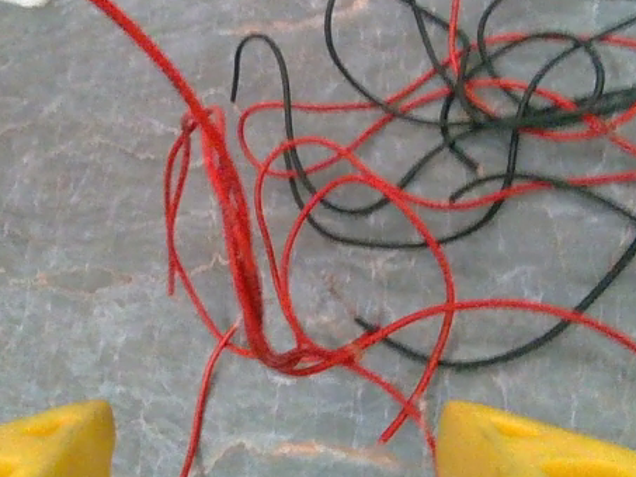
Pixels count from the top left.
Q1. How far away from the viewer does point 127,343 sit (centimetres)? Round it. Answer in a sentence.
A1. The range from the camera to point 127,343 is 29 cm.

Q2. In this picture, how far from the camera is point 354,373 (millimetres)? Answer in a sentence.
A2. Measured from the camera, point 354,373 is 247 mm away.

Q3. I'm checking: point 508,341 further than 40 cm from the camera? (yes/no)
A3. no

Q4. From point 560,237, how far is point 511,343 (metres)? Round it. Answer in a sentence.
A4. The distance separating point 560,237 and point 511,343 is roughly 0.05 m.

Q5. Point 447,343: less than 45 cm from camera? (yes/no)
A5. yes

